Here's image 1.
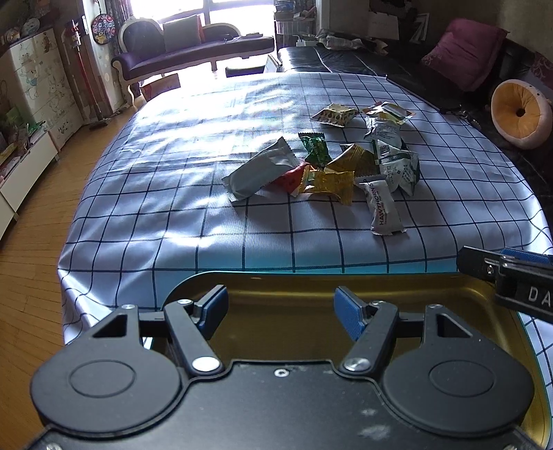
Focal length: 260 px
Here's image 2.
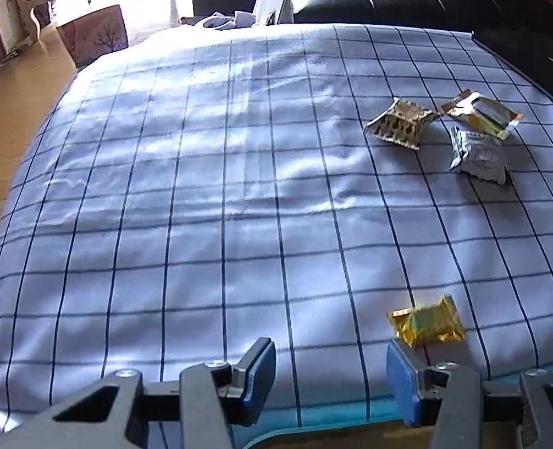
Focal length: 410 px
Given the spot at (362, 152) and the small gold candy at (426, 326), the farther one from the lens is the spot at (362, 152).
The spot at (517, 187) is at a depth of 13 inches.
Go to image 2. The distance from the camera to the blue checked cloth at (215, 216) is 12 inches.
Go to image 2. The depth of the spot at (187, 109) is 15 inches.
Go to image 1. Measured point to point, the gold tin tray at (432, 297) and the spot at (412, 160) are 6 inches apart.
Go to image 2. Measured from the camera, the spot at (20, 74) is 74 inches away.
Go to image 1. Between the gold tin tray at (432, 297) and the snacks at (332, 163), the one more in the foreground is the gold tin tray.
